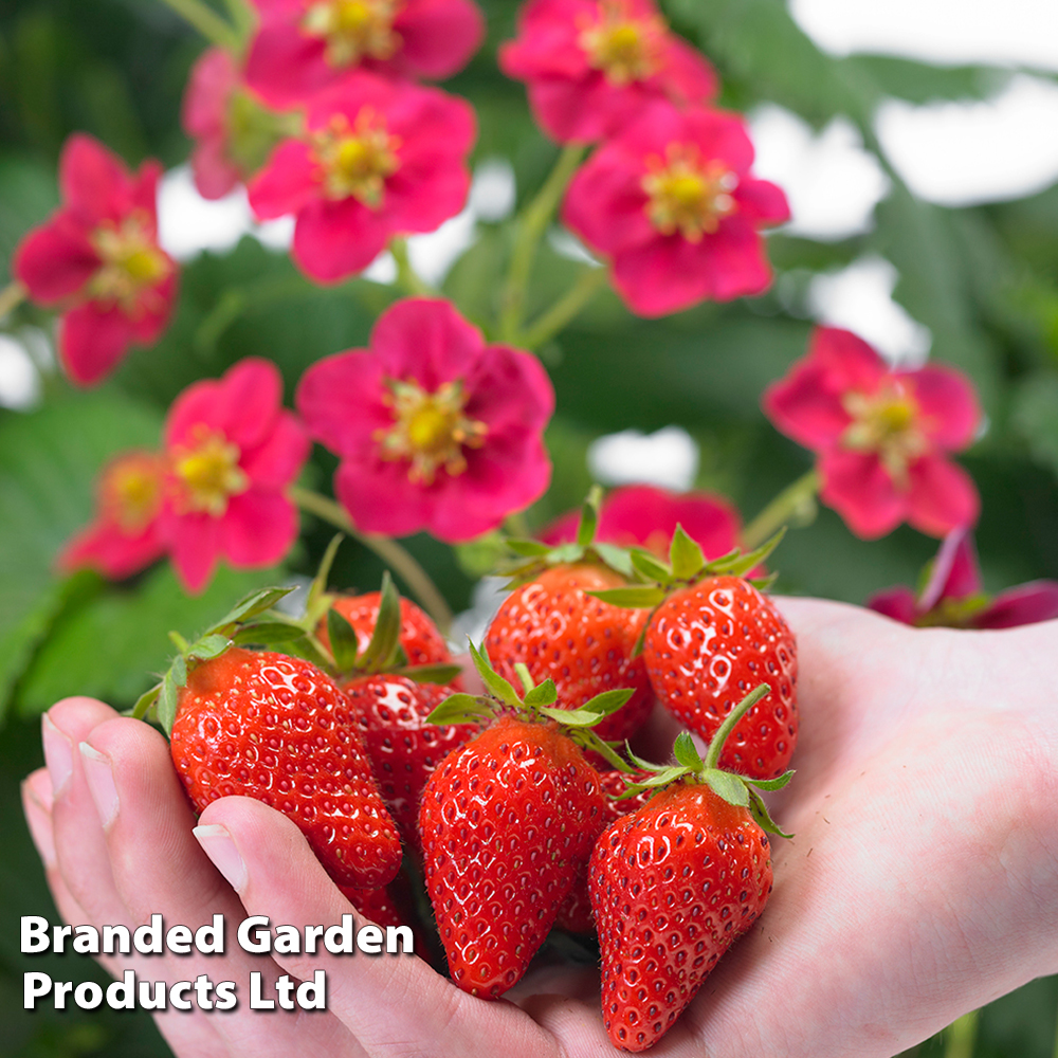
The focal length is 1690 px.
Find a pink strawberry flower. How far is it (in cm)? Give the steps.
Pixel: (432, 425)
Edges: (309, 368), (548, 478)
Apparent size = √((548 - 309)² + (478 - 368)²) = 263 px
Physical size ≈ 4.6 cm
Depth = focal length × physical size / apparent size = 1690 × 4.6 / 263 = 29.6 cm
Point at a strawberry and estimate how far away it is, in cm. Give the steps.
Pixel: (677, 889)
Edges: (620, 1047), (763, 686)
Apparent size = √((763 - 620)² + (1047 - 686)²) = 388 px
Physical size ≈ 5.1 cm
Depth = focal length × physical size / apparent size = 1690 × 5.1 / 388 = 22.2 cm
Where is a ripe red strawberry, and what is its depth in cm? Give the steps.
Pixel: (506, 845)
Edges: (472, 993), (533, 723)
Apparent size = √((533 - 472)² + (993 - 723)²) = 277 px
Physical size ≈ 3.8 cm
Depth = focal length × physical size / apparent size = 1690 × 3.8 / 277 = 23.2 cm
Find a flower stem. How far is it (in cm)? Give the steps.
Pixel: (532, 238)
Edges: (500, 340), (568, 145)
Apparent size = √((568 - 500)² + (340 - 145)²) = 207 px
Physical size ≈ 4.0 cm
Depth = focal length × physical size / apparent size = 1690 × 4.0 / 207 = 32.7 cm
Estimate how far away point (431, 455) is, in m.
0.298
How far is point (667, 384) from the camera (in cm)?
39.9
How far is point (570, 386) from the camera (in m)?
0.397
